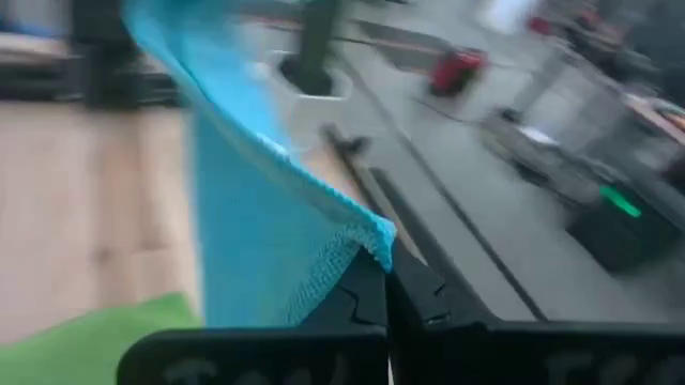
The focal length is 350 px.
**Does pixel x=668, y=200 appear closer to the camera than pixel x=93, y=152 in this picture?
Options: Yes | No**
No

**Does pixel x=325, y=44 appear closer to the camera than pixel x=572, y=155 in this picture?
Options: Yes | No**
Yes

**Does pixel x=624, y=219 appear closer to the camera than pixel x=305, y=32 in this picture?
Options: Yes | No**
No

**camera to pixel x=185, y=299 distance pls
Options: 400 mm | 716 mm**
400 mm

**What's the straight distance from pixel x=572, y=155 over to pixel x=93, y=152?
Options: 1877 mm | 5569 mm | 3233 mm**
3233 mm

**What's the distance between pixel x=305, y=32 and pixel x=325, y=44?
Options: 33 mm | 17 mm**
33 mm

